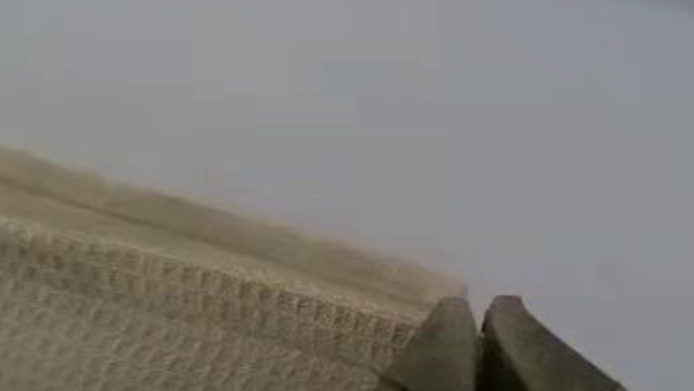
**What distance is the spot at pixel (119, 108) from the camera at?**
roughly 299 millimeters

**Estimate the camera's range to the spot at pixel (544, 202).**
roughly 262 millimeters

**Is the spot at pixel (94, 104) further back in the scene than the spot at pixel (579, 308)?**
yes

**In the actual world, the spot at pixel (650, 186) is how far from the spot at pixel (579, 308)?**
roughly 61 millimeters

